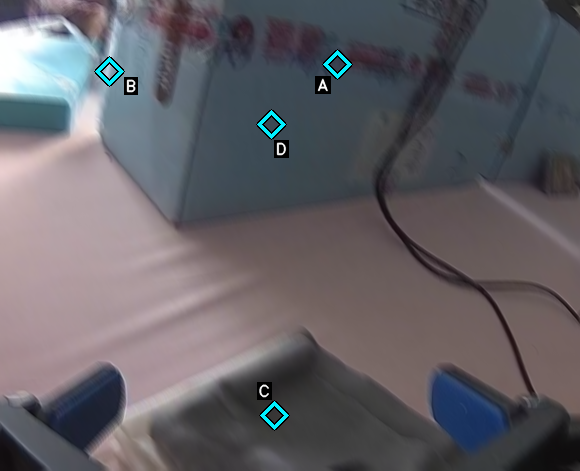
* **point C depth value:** 20.6cm
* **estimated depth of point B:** 38.9cm
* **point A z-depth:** 35.7cm
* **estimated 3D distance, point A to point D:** 7.3cm
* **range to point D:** 34.9cm
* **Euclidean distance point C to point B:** 33.1cm
